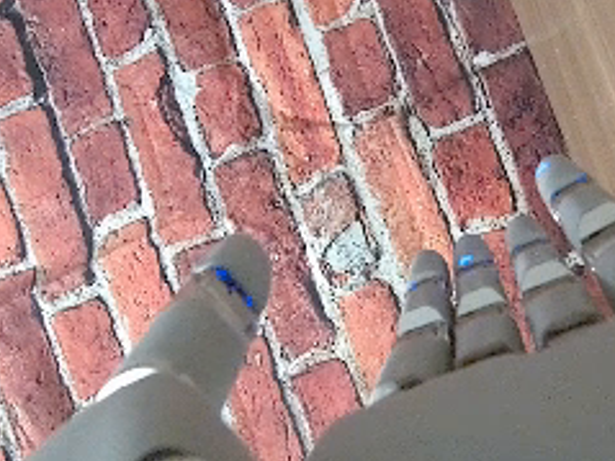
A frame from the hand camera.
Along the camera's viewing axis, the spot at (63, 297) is 62 cm out.
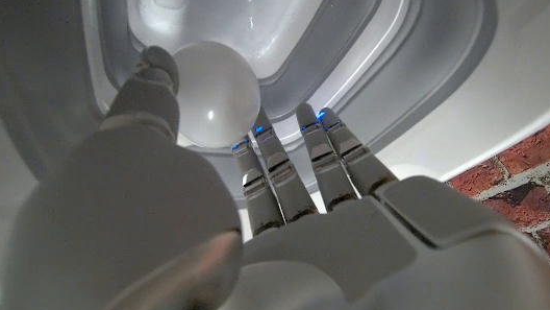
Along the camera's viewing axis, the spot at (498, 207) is 39 cm out.
